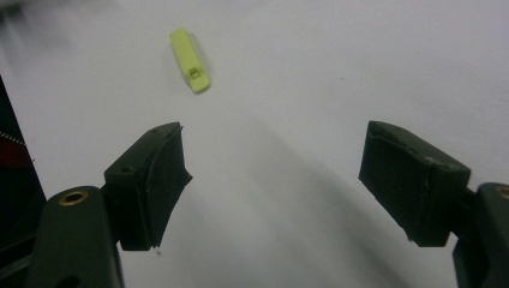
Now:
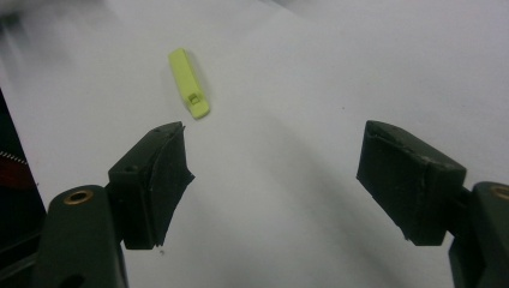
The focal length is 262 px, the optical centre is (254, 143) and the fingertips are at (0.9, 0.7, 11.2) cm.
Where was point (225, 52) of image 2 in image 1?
[225, 32]
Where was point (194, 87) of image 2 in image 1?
[195, 62]
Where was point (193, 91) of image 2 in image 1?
[194, 66]
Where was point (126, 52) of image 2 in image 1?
[127, 35]
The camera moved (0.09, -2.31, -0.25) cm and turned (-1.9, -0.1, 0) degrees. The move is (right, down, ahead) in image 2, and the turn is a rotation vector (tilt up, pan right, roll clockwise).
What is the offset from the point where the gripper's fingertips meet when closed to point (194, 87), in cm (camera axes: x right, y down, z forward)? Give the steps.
In image 1: (195, 62)
Lens distortion: small
With the camera's turn undone = (195, 62) rotated by (1.9, 0.1, 0) degrees = (195, 52)
Disparity in y = 52 − 87 = -35 px
Pixels from centre = 52 − 143 = -91 px
Depth = (focal length × move down − pixels from centre × move ahead) / disparity = (262 × (-2.31) − (-91) × (-0.25)) / (-35) = (-605.22 − 22.75) / (-35) = -627.97 / (-35) = 17.9 cm
Right of the camera = (x − centre x) × depth / focal length = (194 − 254) × 17.9 / 262 = -4.1 cm
Down from the camera = (y − centre y) × depth / focal length = (87 − 143) × 17.9 / 262 = -3.8 cm
From the fingertips = (right, down, depth) − fingertips = (-4.1, -3.8, 17.9) − (0.9, 0.7, 11.2) = (-5.0, -4.5, 6.7) cm
Is that point where the fingertips would close? no
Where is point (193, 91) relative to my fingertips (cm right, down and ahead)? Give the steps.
In image 1: (194, 66)
Lens distortion: small
With the camera's turn undone = (194, 66) rotated by (1.9, 0.1, 0) degrees = (194, 56)
Disparity in y = 56 − 91 = -35 px
Pixels from centre = 56 − 143 = -87 px
Depth = (focal length × move down − pixels from centre × move ahead) / disparity = (262 × (-2.31) − (-87) × (-0.25)) / (-35) = (-605.22 − 21.75) / (-35) = -626.97 / (-35) = 17.9 cm
Right of the camera = (x − centre x) × depth / focal length = (193 − 254) × 17.9 / 262 = -4.2 cm
Down from the camera = (y − centre y) × depth / focal length = (91 − 143) × 17.9 / 262 = -3.6 cm
From the fingertips = (right, down, depth) − fingertips = (-4.2, -3.6, 17.9) − (0.9, 0.7, 11.2) = (-5.1, -4.3, 6.7) cm
Is that point where the fingertips would close? no
